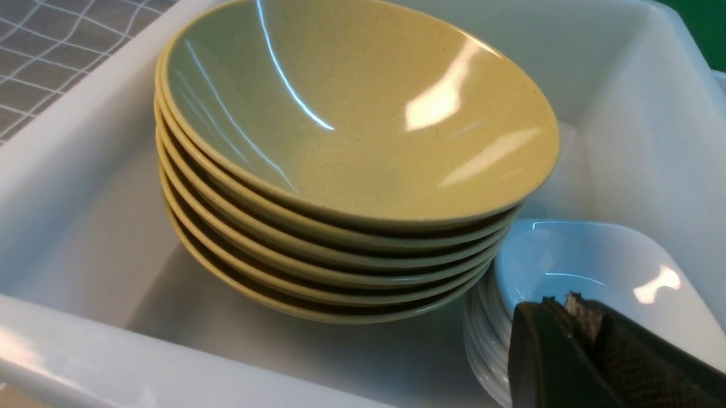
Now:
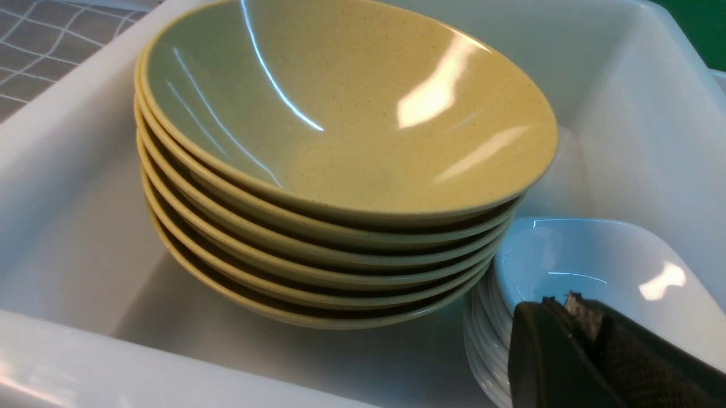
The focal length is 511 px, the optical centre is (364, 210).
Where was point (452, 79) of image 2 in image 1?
[461, 82]
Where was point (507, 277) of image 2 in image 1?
[506, 277]
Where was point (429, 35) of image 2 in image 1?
[440, 37]
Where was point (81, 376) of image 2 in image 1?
[108, 367]
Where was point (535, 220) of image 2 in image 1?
[535, 222]
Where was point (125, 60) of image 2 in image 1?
[144, 59]
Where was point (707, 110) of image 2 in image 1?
[710, 117]
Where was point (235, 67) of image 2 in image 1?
[250, 66]
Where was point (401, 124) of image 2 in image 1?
[409, 125]
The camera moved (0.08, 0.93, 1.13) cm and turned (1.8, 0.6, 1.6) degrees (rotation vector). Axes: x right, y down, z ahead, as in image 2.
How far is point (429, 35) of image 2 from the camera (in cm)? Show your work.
Match in image 1: (440, 37)
Lens distortion: small
Without the rotation = (440, 37) rotated by (-1.8, -0.6, -1.6) degrees = (429, 53)
Parallax in y = 53 - 35 = 18 px
Pixels from centre = 53 - 210 = -157 px
Depth = (focal length · move down - pixels from centre · move ahead) / parallax = (511 · 0.93 - (-157) · 1.13) / 18 = (475.23 - (-177.41)) / 18 = 652.64 / 18 = 36.3 cm
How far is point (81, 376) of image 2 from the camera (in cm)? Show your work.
Match in image 1: (108, 367)
Lens distortion: small
Without the rotation = (108, 367) rotated by (-1.8, -0.6, -1.6) degrees = (103, 393)
Parallax in x = 103 - 81 = 22 px
Pixels from centre = 103 - 364 = -261 px
Depth = (focal length · move right - pixels from centre · move ahead) / parallax = (511 · 0.08 - (-261) · 1.13) / 22 = (40.88 - (-294.93)) / 22 = 335.81 / 22 = 15.3 cm
